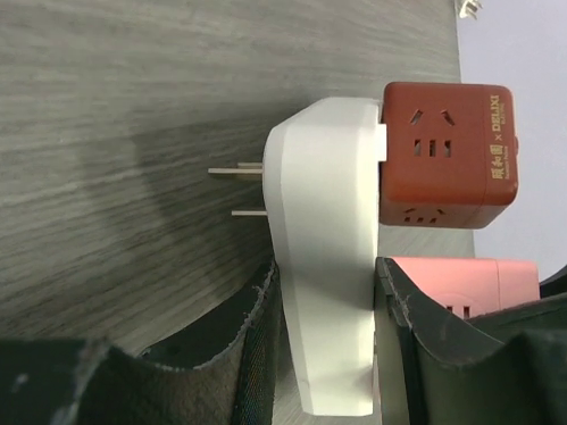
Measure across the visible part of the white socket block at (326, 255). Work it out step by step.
Physical size ≈ 2.9 cm
Opposite edges: (275, 253), (375, 258)
Size in the image = √((375 − 275)² + (258 − 253)²) = 100 px
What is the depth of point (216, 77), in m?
0.169
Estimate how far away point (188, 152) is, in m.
0.154
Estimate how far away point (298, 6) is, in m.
0.225
